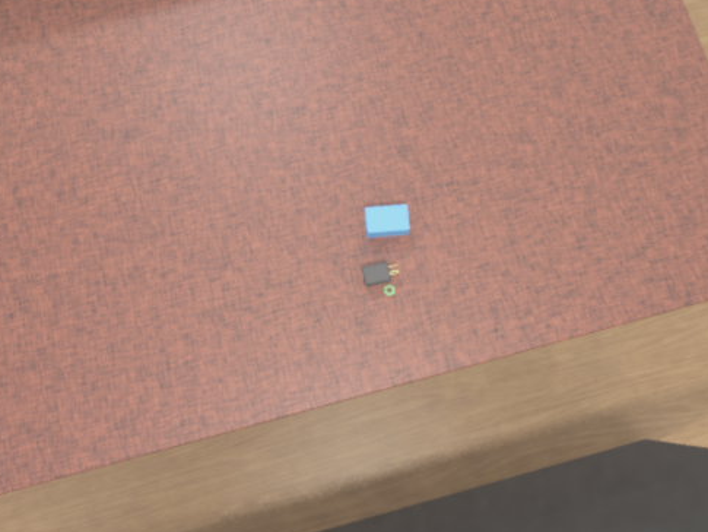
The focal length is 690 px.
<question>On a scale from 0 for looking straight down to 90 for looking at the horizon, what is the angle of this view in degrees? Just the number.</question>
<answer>11</answer>
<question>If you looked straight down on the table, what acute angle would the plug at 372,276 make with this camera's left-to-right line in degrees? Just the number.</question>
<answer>12</answer>
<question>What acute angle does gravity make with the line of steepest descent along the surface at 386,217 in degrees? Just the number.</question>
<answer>90</answer>
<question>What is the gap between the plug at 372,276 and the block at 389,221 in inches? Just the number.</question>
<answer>2</answer>
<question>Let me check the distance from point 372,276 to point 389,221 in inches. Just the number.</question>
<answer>4</answer>
